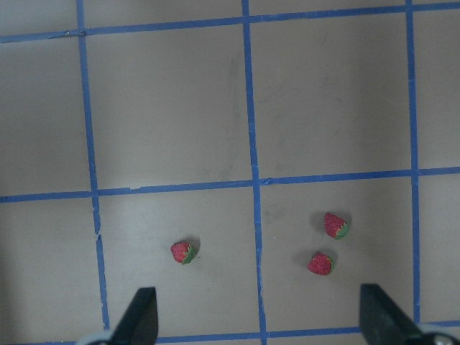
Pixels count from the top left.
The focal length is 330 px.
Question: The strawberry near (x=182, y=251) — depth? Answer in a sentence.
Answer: Along the camera's viewing axis, the strawberry near (x=182, y=251) is 484 millimeters out.

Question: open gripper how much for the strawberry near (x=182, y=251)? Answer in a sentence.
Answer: To fit around the strawberry near (x=182, y=251), the fingers should spread 35 millimeters.

